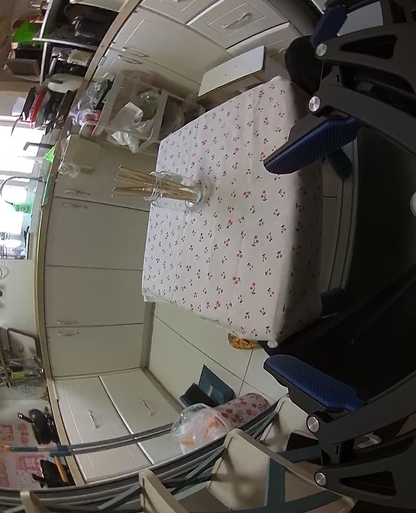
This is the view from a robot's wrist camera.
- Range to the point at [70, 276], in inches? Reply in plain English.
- The point at [70, 276] sits 43.2 inches from the camera.
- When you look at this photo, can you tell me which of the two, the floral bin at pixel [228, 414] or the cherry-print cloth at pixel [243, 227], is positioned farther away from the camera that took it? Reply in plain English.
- Of the floral bin at pixel [228, 414] and the cherry-print cloth at pixel [243, 227], the one with the larger depth is the floral bin.
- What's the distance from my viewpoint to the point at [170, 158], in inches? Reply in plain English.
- The distance from the camera to the point at [170, 158] is 25.4 inches.
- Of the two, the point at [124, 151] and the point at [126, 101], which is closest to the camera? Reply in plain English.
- Comparing the point at [124, 151] and the point at [126, 101], the smaller distance from the camera belongs to the point at [126, 101].
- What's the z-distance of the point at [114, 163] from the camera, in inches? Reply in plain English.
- From the viewpoint of this photo, the point at [114, 163] is 44.5 inches away.
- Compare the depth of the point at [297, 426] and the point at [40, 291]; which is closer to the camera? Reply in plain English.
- Of the point at [297, 426] and the point at [40, 291], the one in front from the camera's view is the point at [297, 426].
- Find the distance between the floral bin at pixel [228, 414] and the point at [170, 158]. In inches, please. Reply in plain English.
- The 3D distance between the floral bin at pixel [228, 414] and the point at [170, 158] comes to 34.8 inches.
